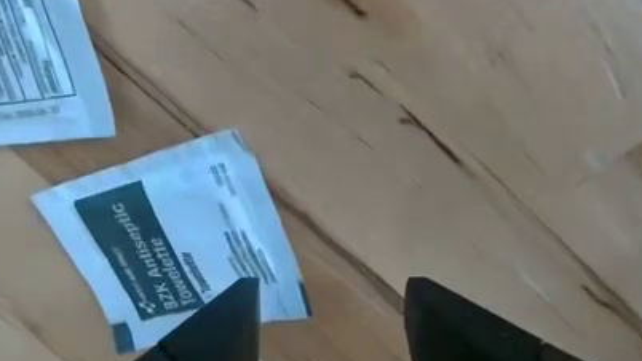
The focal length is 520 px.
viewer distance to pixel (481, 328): 80 millimeters
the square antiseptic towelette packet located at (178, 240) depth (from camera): 123 millimeters
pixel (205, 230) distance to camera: 121 millimeters
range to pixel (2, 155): 122 millimeters
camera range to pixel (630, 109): 96 millimeters
